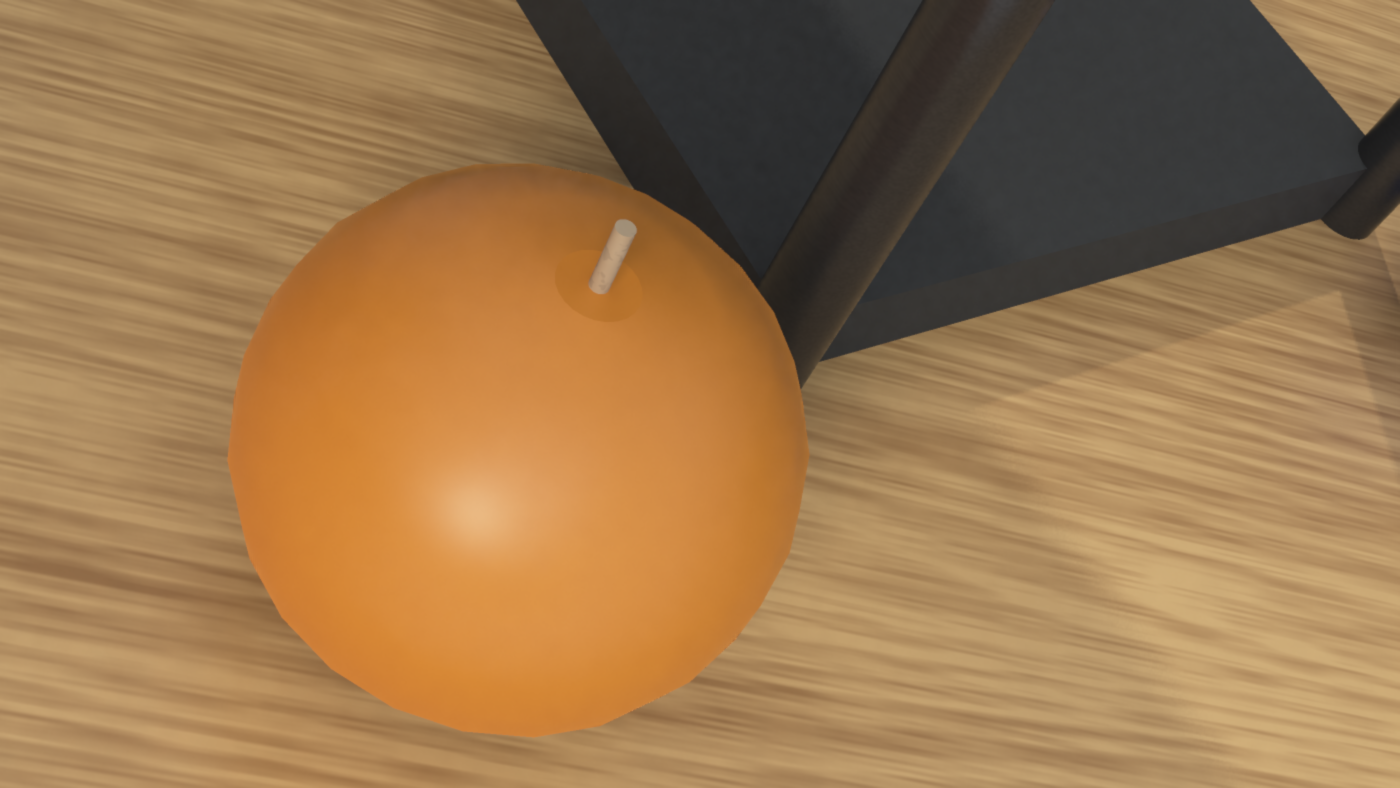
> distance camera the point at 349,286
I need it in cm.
20
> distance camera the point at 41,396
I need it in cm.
25
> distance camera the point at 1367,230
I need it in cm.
37
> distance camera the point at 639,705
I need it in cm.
22
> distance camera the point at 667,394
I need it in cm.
20
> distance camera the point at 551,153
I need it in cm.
31
